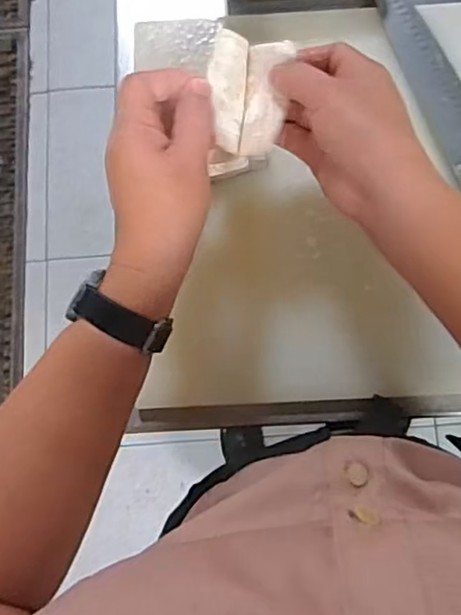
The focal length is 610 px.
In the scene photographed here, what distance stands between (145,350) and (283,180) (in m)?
0.187

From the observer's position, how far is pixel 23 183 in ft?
4.773

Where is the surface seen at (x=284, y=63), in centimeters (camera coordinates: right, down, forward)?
(3.3, -15.1, 36.5)

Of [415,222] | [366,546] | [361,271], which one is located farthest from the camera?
[361,271]

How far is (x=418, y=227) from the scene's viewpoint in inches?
12.20

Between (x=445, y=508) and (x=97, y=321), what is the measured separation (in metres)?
0.203

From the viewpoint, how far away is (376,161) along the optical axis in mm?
318

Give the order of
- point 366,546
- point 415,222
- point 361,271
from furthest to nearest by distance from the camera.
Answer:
point 361,271 → point 415,222 → point 366,546

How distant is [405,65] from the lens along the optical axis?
465 millimetres

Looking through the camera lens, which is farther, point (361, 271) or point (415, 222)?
point (361, 271)

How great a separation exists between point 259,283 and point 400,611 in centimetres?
27.7

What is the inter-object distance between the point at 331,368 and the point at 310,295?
0.056m

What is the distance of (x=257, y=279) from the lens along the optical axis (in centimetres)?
46.5

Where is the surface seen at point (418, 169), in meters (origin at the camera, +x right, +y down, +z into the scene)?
(0.097, -0.072, 0.308)

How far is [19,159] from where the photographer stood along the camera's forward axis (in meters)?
1.451

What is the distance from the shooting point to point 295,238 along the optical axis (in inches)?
18.11

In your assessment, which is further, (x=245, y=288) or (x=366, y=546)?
(x=245, y=288)

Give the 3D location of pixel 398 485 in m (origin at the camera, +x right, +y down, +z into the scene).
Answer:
(0.087, 0.090, 0.321)

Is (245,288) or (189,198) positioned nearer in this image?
(189,198)

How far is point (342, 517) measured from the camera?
0.262 meters

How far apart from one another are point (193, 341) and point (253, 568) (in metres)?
0.243

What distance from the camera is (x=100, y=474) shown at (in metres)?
0.359

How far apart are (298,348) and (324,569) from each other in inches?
9.00
